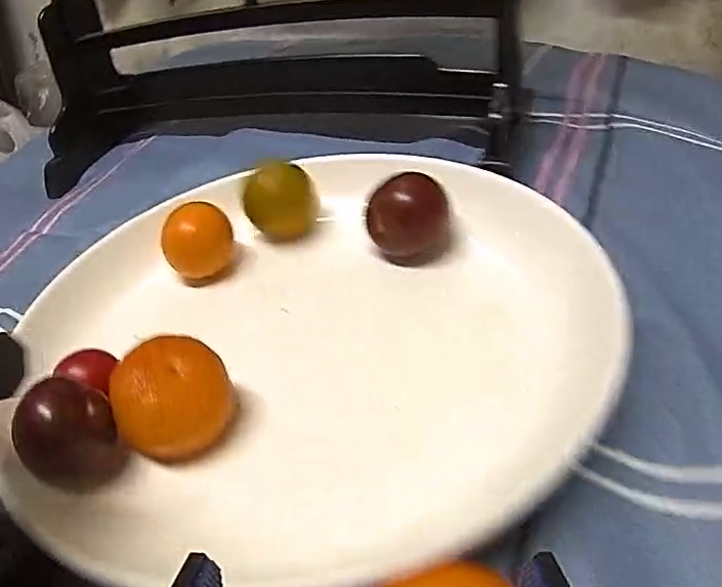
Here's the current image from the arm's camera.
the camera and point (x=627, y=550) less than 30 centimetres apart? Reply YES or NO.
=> YES
